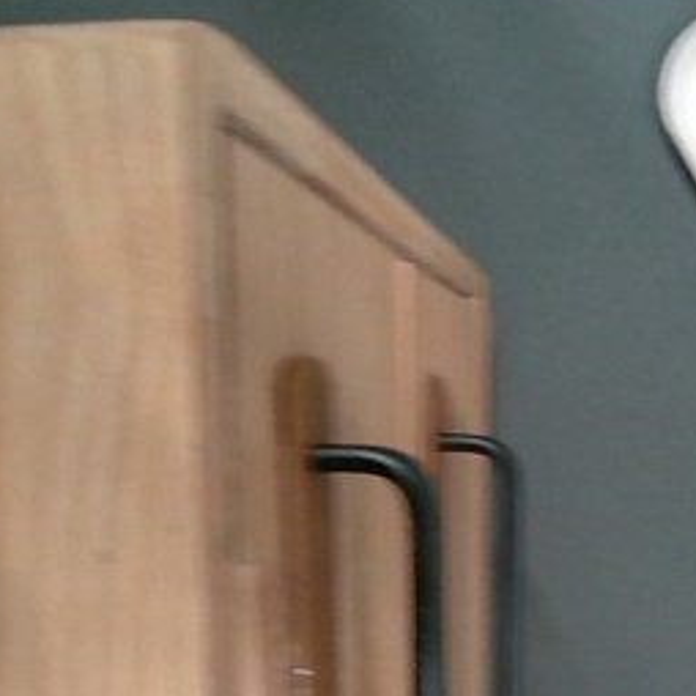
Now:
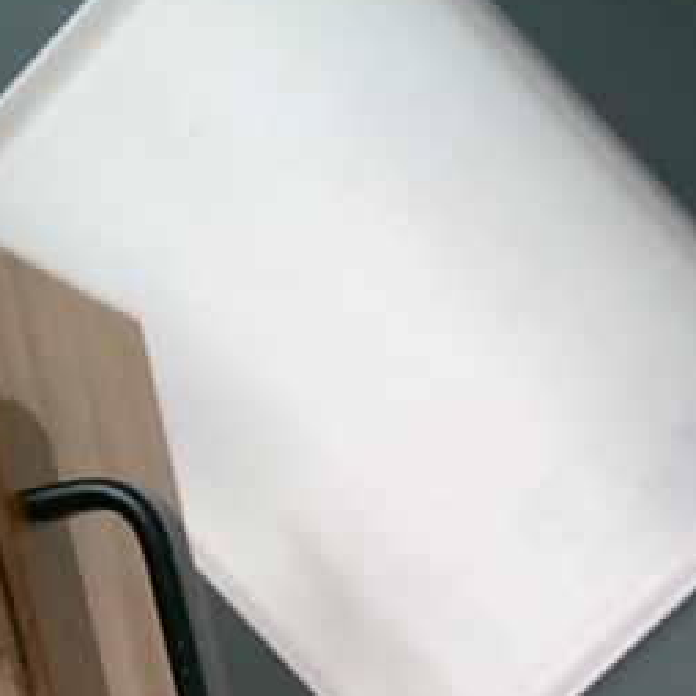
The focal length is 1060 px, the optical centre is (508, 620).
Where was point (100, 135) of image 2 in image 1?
out of view
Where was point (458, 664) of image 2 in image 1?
out of view
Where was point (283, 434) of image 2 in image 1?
out of view
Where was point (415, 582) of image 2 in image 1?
out of view
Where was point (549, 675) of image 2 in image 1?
out of view
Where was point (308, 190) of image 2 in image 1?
out of view
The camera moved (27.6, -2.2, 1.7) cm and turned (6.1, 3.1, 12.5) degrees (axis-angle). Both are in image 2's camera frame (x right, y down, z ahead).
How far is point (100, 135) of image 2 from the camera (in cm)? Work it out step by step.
Match in image 1: out of view, so can't triangulate
Depth by eye ~ 48.9 cm
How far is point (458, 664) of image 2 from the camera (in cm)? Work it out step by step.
Match in image 1: out of view, so can't triangulate
Depth by eye ~ 50.2 cm
